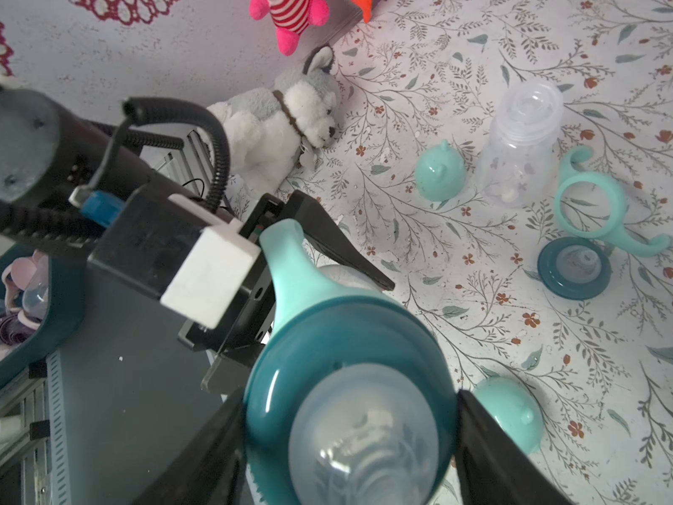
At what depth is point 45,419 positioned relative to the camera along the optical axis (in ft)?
1.905

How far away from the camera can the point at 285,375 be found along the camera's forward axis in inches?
3.19

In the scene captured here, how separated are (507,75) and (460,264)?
0.280 metres

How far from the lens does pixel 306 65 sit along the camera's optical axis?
0.420 meters

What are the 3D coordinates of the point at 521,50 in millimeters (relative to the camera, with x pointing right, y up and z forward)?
(279, 282, 403)

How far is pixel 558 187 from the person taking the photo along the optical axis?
0.314 meters

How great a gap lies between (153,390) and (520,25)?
81.2cm

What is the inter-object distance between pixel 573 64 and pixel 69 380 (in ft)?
3.288

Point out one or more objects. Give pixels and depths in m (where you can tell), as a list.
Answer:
- loose mint ring (588,205)
- loose teal collar (573,269): 0.292 m

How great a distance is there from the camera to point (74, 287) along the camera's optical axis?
2.000 feet

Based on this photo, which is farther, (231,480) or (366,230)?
(366,230)

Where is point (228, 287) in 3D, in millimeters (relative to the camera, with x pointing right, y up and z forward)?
(-42, -13, 114)

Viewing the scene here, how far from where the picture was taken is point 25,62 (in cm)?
45.6

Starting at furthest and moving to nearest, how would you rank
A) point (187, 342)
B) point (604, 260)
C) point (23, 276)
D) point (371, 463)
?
point (23, 276), point (604, 260), point (187, 342), point (371, 463)

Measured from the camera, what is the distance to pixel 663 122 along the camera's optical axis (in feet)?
1.027

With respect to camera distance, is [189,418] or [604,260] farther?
[189,418]

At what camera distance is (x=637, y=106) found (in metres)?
0.327

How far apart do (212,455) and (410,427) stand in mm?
52
